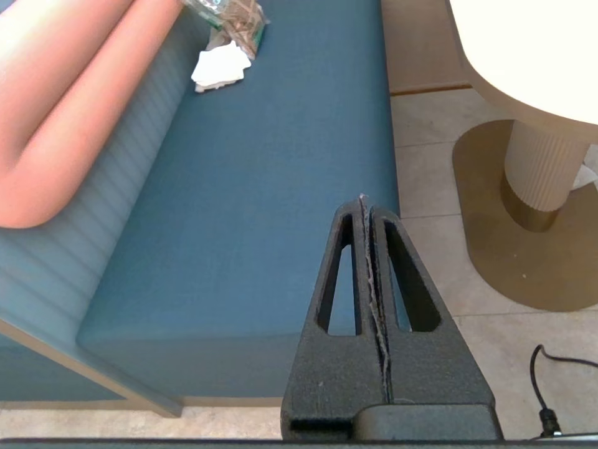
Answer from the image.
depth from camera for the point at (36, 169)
about 59.4 cm
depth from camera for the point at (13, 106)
about 57.0 cm
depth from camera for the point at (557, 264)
about 103.3 cm
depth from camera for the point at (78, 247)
about 67.9 cm
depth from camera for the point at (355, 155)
about 78.2 cm
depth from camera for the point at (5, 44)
about 58.1 cm
